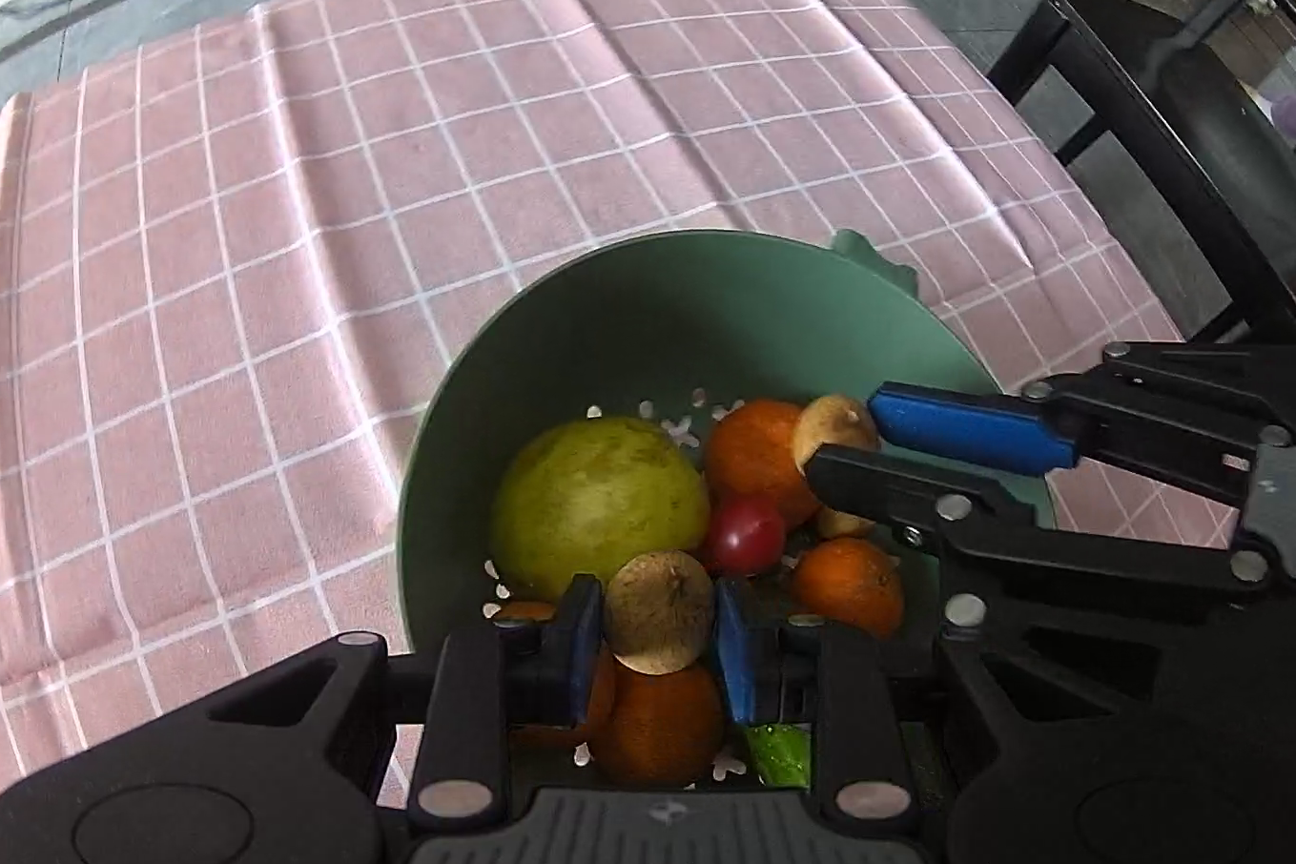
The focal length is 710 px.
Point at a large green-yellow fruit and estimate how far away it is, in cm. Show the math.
Position in the image: (597, 507)
Edges: (490, 537), (693, 463)
Size in pixels = √((693 - 490)² + (537 - 463)²) = 216 px
Actual size ≈ 6.4 cm
Depth = focal length × actual size / size in pixels = 710 × 6.4 / 216 = 21.0 cm
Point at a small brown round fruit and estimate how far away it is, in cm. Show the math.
Position in the image: (659, 612)
Edges: (659, 551), (659, 675)
Size in pixels = 675 - 551 = 124 px
Actual size ≈ 2.7 cm
Depth = focal length × actual size / size in pixels = 710 × 2.7 / 124 = 15.5 cm
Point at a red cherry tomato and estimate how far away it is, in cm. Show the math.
Position in the image: (745, 536)
Edges: (709, 530), (785, 544)
Size in pixels = √((785 - 709)² + (544 - 530)²) = 77 px
Actual size ≈ 2.4 cm
Depth = focal length × actual size / size in pixels = 710 × 2.4 / 77 = 22.1 cm
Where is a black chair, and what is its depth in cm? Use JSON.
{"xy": [1236, 169], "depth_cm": 48.5}
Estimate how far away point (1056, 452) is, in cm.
15.2
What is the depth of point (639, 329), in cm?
23.1
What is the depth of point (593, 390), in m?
0.232
